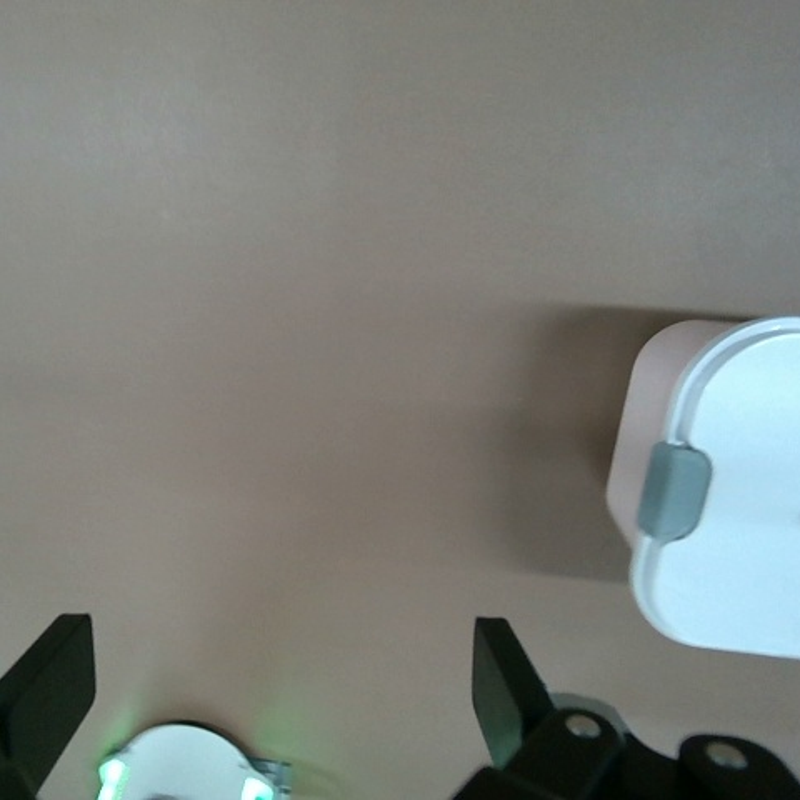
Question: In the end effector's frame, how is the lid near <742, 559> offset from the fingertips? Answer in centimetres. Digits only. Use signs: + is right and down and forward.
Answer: +29.3, +6.4, +26.4

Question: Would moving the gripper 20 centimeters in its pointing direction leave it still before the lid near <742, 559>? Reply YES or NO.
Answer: YES

